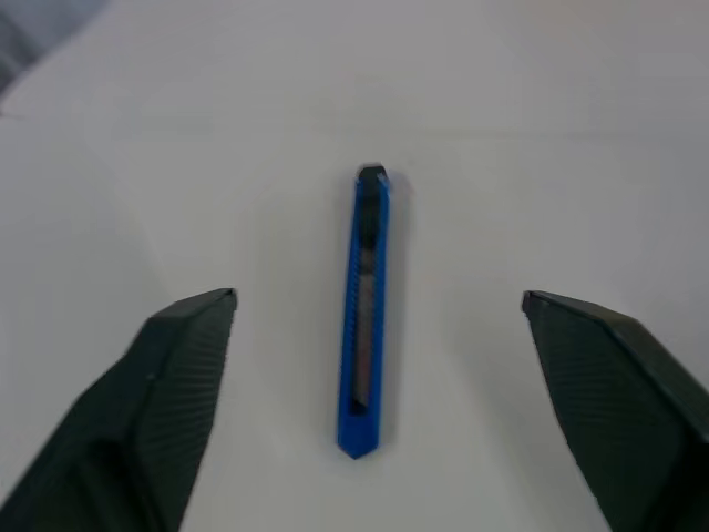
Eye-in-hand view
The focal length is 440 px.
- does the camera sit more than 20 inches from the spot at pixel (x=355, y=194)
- nope
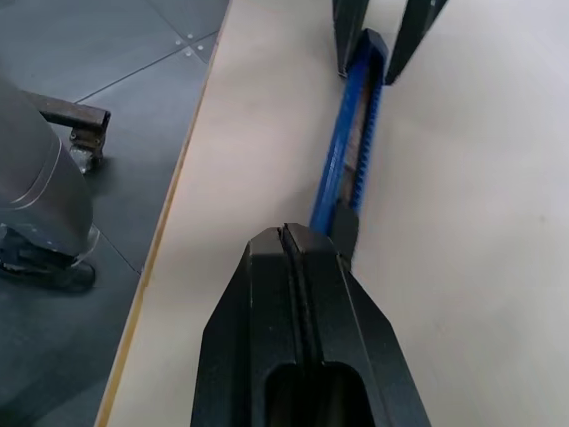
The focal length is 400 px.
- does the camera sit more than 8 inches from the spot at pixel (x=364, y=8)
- nope
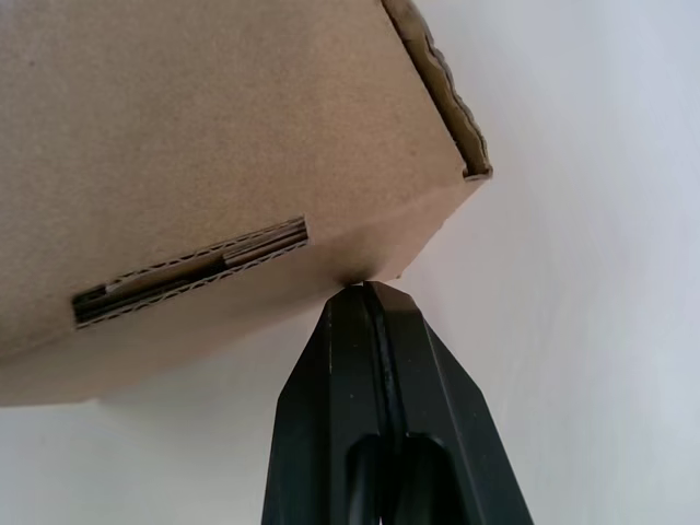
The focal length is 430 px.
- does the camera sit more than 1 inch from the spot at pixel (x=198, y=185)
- yep
